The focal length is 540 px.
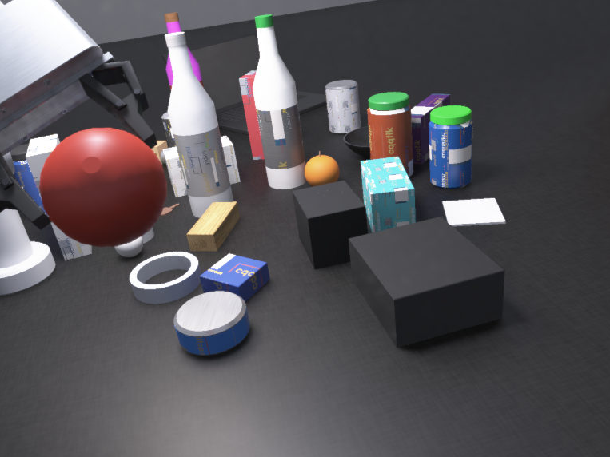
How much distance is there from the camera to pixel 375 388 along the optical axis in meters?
0.54

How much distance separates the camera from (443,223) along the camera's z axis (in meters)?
0.69

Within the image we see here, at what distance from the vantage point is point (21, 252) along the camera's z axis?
0.80 metres

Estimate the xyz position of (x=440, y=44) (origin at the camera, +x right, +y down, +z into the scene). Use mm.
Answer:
(521, -710, 2081)

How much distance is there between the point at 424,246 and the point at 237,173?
0.52 meters

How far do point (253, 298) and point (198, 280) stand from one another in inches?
3.70

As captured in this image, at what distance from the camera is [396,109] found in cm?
91.2

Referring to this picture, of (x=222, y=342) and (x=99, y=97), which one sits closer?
(x=99, y=97)

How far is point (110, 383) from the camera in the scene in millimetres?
593

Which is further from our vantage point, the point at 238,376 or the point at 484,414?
the point at 238,376

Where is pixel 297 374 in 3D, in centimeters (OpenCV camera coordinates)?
(-0.8, 15.3, 56.9)

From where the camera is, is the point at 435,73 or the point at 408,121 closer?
the point at 408,121

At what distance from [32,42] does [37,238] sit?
2.189ft

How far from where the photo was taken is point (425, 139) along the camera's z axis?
1030 mm

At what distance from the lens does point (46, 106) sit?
14.79 inches

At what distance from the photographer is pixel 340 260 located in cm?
75.0

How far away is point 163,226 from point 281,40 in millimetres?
1983

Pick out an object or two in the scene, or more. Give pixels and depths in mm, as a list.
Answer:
- jar [451,147]: 881 mm
- bottle [277,113]: 945 mm
- box [425,280]: 579 mm
